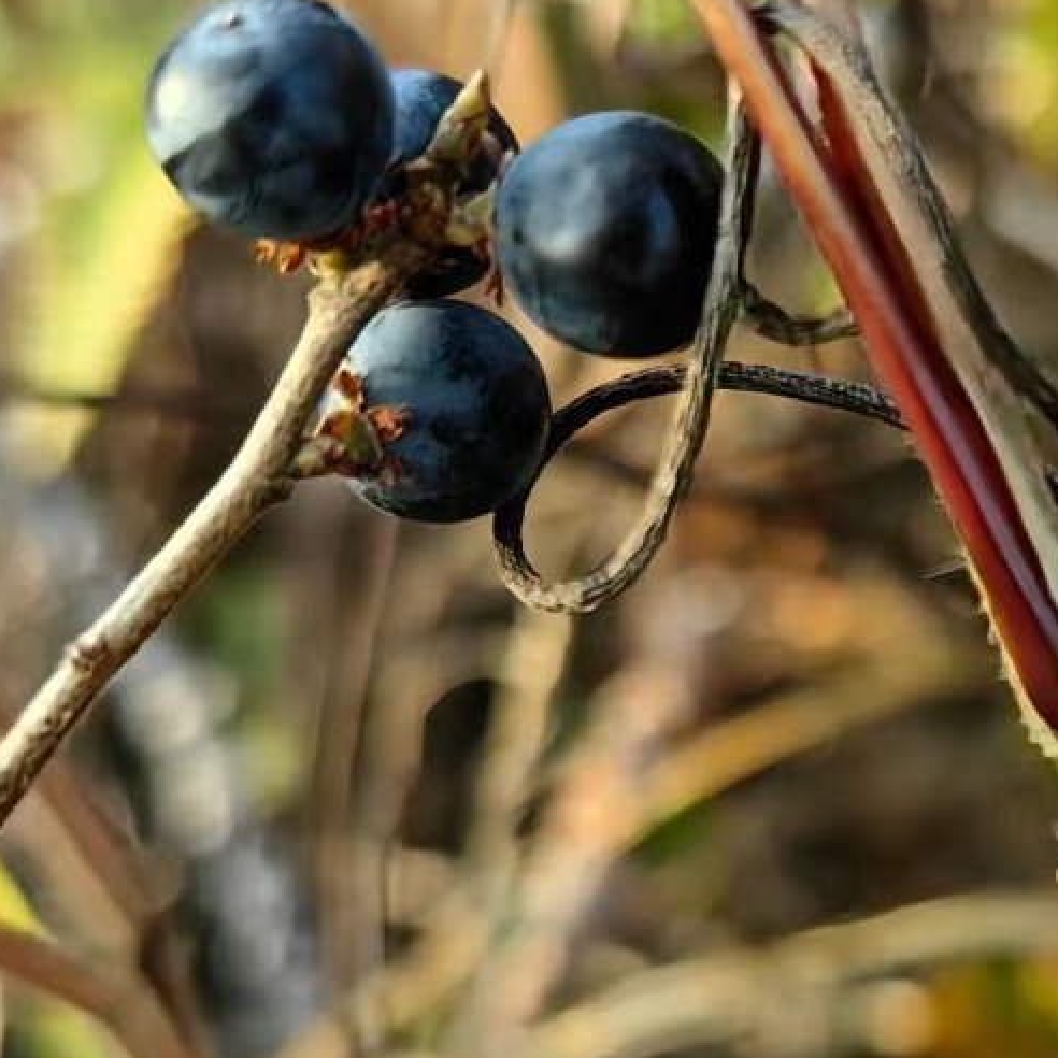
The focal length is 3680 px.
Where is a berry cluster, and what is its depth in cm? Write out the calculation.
Location: (474, 213)
Edges: (166, 46), (659, 353)
Apparent size = √((659 − 166)² + (353 − 46)²) = 581 px
Physical size ≈ 1.6 cm
Depth = focal length × physical size / apparent size = 3680 × 1.6 / 581 = 10.1 cm
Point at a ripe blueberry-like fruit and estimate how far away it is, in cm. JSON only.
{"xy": [269, 117], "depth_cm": 9.6}
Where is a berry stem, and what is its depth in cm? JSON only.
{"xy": [138, 603], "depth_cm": 9.8}
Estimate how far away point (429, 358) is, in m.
0.102
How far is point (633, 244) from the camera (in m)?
0.098
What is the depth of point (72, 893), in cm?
15.3
